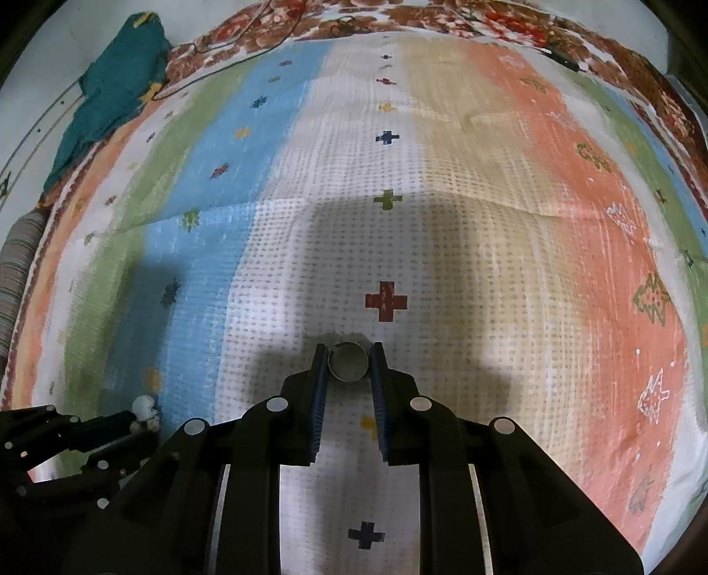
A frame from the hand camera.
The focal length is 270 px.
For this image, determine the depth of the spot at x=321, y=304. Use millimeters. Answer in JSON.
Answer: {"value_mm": 131}
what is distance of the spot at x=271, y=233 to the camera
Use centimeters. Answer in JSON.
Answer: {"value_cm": 15.5}
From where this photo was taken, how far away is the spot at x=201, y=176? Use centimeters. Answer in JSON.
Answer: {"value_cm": 19.7}
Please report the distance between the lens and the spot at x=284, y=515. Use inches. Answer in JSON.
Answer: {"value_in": 3.7}
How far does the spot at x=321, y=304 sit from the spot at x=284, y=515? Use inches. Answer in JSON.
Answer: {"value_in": 4.3}
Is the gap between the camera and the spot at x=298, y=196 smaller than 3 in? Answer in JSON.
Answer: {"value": false}
